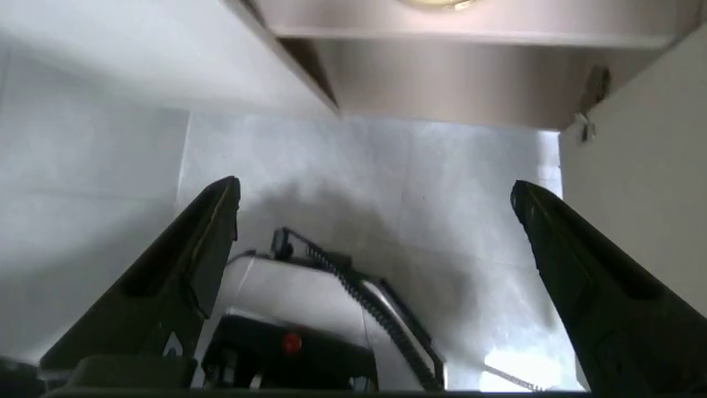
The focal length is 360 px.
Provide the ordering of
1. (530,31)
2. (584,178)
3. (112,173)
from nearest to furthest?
1. (530,31)
2. (584,178)
3. (112,173)

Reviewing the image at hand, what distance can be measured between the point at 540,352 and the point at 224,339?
57.4 centimetres

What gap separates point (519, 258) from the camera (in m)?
0.686

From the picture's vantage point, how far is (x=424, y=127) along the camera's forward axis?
72.0 cm

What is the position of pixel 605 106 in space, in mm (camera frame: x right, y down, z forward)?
(276, -101, 390)

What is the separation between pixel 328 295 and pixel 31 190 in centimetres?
49.9

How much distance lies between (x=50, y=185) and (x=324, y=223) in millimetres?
486

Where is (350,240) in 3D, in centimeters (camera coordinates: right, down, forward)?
(-0.4, 8.8, 77.0)

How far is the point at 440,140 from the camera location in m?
0.713

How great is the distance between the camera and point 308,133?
788 millimetres

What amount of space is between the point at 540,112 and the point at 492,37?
10.85 inches

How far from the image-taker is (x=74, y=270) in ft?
2.180

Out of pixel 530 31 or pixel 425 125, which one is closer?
pixel 530 31

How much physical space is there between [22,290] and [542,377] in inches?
36.37

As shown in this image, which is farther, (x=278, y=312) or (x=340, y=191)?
(x=340, y=191)

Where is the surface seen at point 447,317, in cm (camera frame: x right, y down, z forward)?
(19.0, 23.7, 71.9)

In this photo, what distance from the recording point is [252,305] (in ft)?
1.898

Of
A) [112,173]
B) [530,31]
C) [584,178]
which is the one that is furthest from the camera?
[112,173]

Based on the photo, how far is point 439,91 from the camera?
0.591m

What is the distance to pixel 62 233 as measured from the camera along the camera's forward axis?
2.071 feet

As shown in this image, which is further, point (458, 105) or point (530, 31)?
point (458, 105)

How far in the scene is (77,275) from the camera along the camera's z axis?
673mm

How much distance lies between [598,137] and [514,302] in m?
0.383
